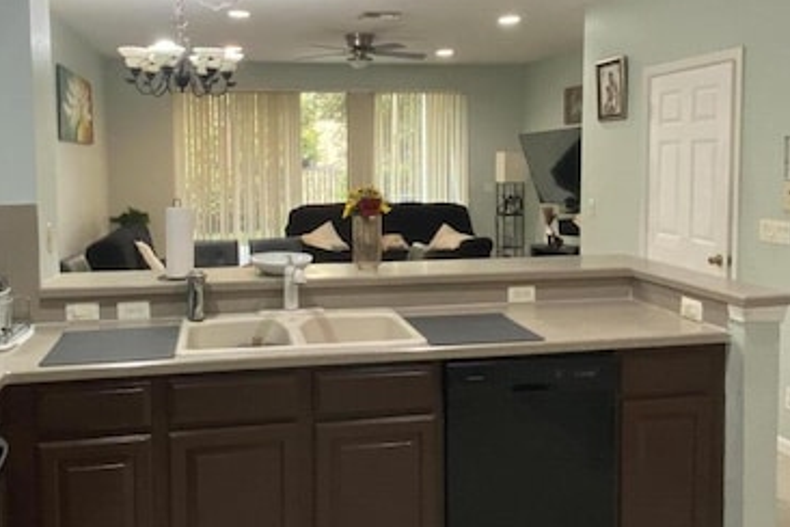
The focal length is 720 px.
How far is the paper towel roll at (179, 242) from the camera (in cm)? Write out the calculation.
Endpoints: (178, 206), (178, 278)
True span ≈ 27.5 cm
Span in pixels = 278 − 206 = 72 px
Distance from the camera = focal length × true span / span in pixels = 720 × 27.5 / 72 = 275.0 cm
